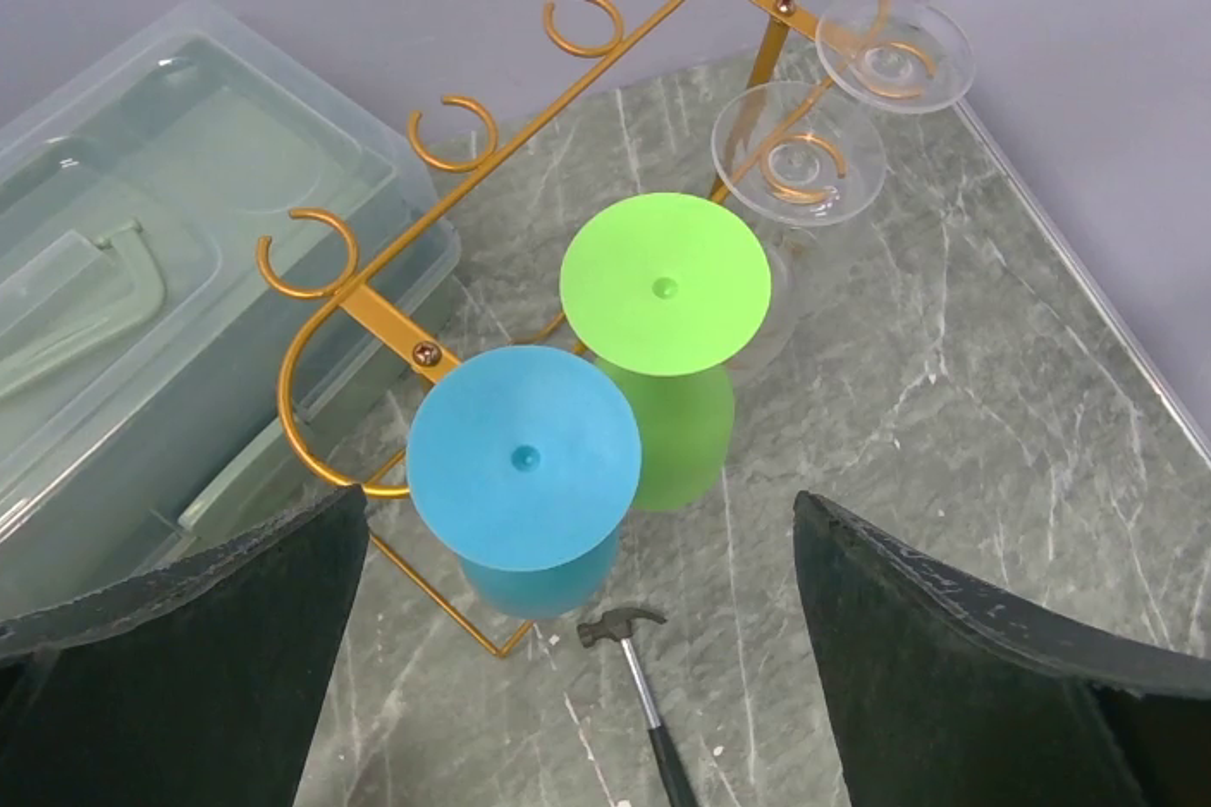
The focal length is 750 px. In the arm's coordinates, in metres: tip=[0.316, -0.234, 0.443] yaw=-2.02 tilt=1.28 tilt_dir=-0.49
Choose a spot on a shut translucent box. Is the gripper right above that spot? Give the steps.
Shut translucent box: pixel (36, 310)
Going straight down, the gripper lands at: (550, 579)
Error right in the image: about -0.257 m
Error up in the image: about 0.147 m
Image right, in the arm's axes = (cos(yaw), sin(yaw)) = (cos(-2.02), sin(-2.02)) = (-0.434, -0.901)
Image up, in the arm's axes = (-sin(yaw), cos(yaw)) = (0.901, -0.434)
Move = error right * image right + error up * image up = -0.257 * (-0.434, -0.901) + 0.147 * (0.901, -0.434) = (0.244, 0.168) m
Target = tip + move = (0.316, -0.234) + (0.244, 0.168) = (0.560, -0.066) m
Length of the move = sqrt(0.244^2 + 0.168^2) = 0.296 m
Lined up (within 0.02 m)? 0.296 >= 0.02, so no
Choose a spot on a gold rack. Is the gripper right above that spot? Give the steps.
Gold rack: pixel (381, 317)
Going straight down, the gripper lands at: (550, 579)
Error right in the image: about -0.063 m
Error up in the image: about 0.092 m
Image right, in the arm's axes = (cos(yaw), sin(yaw)) = (cos(-2.02), sin(-2.02)) = (-0.434, -0.901)
Image up, in the arm's axes = (-sin(yaw), cos(yaw)) = (0.901, -0.434)
Move = error right * image right + error up * image up = -0.063 * (-0.434, -0.901) + 0.092 * (0.901, -0.434) = (0.110, 0.017) m
Target = tip + move = (0.316, -0.234) + (0.110, 0.017) = (0.426, -0.217) m
Length of the move = sqrt(0.110^2 + 0.017^2) = 0.111 m
Lined up (within 0.02 m)? 0.111 >= 0.02, so no
